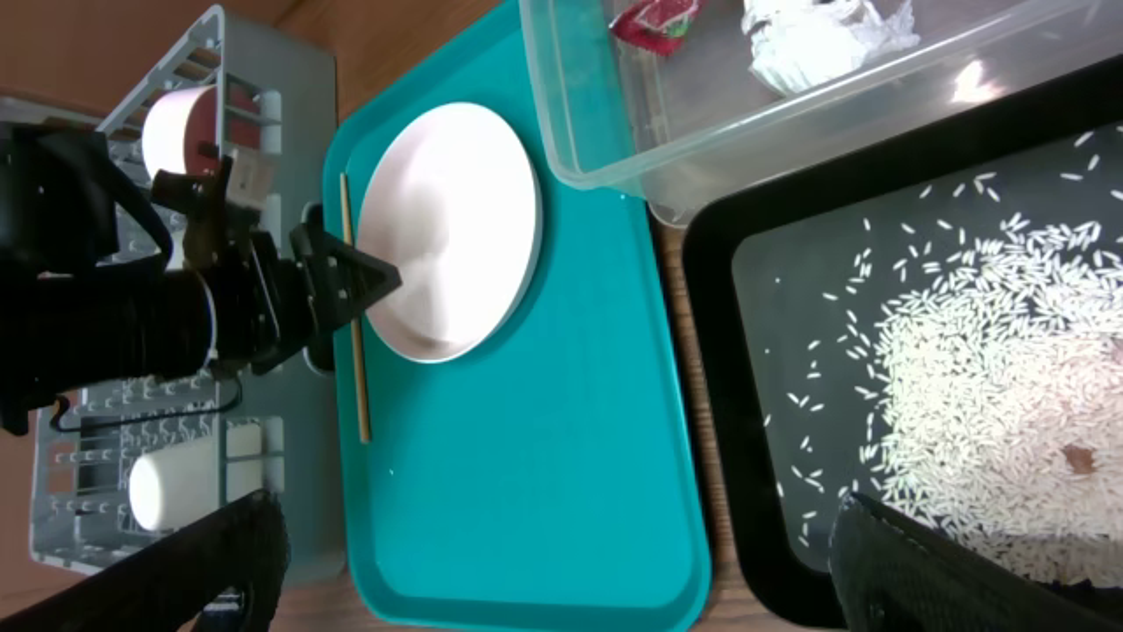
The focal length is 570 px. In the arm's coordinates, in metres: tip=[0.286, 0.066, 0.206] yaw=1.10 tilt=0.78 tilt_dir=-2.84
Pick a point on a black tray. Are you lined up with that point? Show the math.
Black tray: at (1074, 104)
Going straight down, the gripper lands at: (814, 427)
Gap right in the picture ≈ 0.097 m
Gap up in the picture ≈ 0.121 m
Picture right, in the arm's axes = (cos(yaw), sin(yaw)) = (cos(1.10), sin(1.10)) = (0.454, 0.891)
Picture up, in the arm's axes = (-sin(yaw), cos(yaw)) = (-0.891, 0.454)
Move = gap right × picture right + gap up × picture up = 0.097 × (0.454, 0.891) + 0.121 × (-0.891, 0.454) = (-0.064, 0.141) m
Goal = tip + move = (0.286, 0.066) + (-0.064, 0.141) = (0.222, 0.207) m
Length of the move = √((-0.064)² + 0.141²) = 0.155 m
Lined up (within 0.02 m)? 0.155 ≥ 0.02, so no
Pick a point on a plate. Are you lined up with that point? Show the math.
Plate: at (450, 218)
Going straight down, the gripper lands at: (814, 427)
Gap right in the picture ≈ -0.247 m
Gap up in the picture ≈ 0.138 m
Picture right, in the arm's axes = (cos(yaw), sin(yaw)) = (cos(1.10), sin(1.10)) = (0.454, 0.891)
Picture up, in the arm's axes = (-sin(yaw), cos(yaw)) = (-0.891, 0.454)
Move = gap right × picture right + gap up × picture up = -0.247 × (0.454, 0.891) + 0.138 × (-0.891, 0.454) = (-0.235, -0.157) m
Goal = tip + move = (0.286, 0.066) + (-0.235, -0.157) = (0.051, -0.091) m
Length of the move = √((-0.235)² + (-0.157)²) = 0.283 m
Lined up (within 0.02 m)? 0.283 ≥ 0.02, so no
